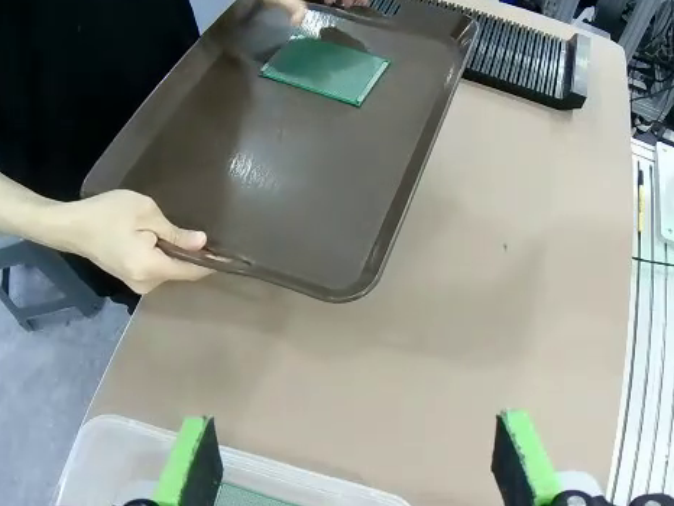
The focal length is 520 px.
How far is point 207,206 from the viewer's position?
445 mm

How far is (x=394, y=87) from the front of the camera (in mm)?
516

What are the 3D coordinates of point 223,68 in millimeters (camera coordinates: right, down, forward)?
(-124, -200, 534)

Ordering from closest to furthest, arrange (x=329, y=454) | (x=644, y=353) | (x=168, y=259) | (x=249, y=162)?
(x=168, y=259) → (x=249, y=162) → (x=329, y=454) → (x=644, y=353)

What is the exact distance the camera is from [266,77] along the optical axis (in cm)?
52.2

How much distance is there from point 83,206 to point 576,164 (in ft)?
2.19

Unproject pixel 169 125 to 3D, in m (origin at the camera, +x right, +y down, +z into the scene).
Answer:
(-0.167, -0.128, 0.493)

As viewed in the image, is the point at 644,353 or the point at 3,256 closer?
the point at 644,353

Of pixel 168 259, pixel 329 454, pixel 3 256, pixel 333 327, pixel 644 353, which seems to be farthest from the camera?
pixel 3 256

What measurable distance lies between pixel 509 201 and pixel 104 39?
54.9cm

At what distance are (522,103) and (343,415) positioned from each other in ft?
1.85

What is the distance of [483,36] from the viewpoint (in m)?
0.83

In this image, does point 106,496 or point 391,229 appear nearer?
point 391,229

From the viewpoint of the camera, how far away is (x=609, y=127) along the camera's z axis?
770 millimetres

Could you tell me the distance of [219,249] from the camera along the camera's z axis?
42.3 centimetres

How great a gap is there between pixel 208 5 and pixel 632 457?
121.2cm

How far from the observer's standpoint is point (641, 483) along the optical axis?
2.016 feet

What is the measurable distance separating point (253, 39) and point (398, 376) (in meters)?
0.42

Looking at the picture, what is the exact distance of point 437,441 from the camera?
20.85 inches

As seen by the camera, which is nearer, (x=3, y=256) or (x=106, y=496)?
(x=106, y=496)

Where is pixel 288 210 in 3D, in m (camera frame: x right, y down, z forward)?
(-0.041, -0.036, 0.441)

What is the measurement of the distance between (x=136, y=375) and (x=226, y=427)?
0.404 feet

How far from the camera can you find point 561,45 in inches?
32.92
